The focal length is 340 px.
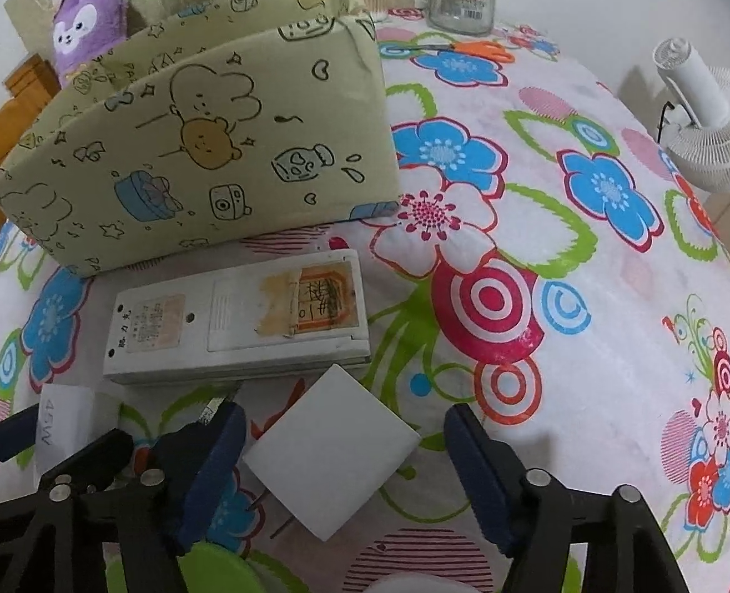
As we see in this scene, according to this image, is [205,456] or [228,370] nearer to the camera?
[205,456]

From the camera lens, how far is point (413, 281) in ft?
0.485

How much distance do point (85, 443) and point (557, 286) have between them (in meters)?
0.220

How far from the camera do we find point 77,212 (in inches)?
4.57

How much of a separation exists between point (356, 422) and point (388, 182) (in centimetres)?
9.5

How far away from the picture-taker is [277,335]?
0.390 ft

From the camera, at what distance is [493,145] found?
0.190 meters

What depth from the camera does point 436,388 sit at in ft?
0.415

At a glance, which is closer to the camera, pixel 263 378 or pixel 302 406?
pixel 302 406

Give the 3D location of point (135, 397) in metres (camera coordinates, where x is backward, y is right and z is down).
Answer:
(-0.130, -0.108, 0.047)

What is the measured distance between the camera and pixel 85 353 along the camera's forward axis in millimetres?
142

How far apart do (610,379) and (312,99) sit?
0.162 meters

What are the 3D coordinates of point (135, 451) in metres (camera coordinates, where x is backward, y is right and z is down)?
(-0.118, -0.104, 0.069)

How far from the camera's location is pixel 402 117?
20.7cm

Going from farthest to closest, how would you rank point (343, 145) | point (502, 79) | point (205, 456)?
point (502, 79) → point (343, 145) → point (205, 456)

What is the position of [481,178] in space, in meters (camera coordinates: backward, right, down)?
(-0.176, 0.065, -0.066)

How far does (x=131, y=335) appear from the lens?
12.5cm

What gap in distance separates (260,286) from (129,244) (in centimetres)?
8.6

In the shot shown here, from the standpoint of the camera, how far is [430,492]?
4.26 inches

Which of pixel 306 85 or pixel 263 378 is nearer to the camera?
pixel 306 85

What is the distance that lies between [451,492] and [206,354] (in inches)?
4.15

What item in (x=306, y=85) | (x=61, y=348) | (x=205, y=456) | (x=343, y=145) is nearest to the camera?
(x=205, y=456)

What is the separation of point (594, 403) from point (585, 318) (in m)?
0.039
